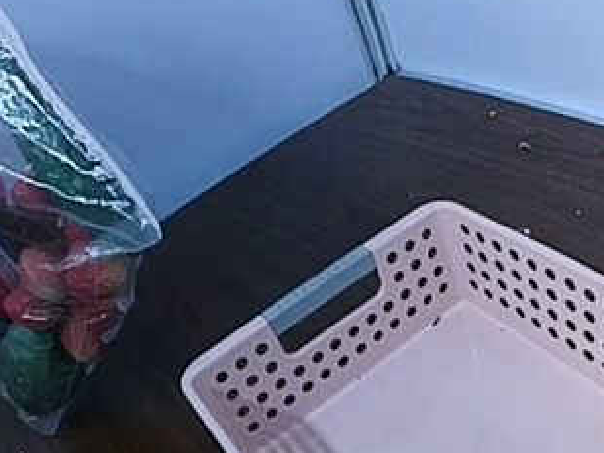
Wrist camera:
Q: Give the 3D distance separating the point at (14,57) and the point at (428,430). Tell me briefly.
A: The distance from the point at (14,57) to the point at (428,430) is 330 mm.
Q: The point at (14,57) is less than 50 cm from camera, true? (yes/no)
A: yes
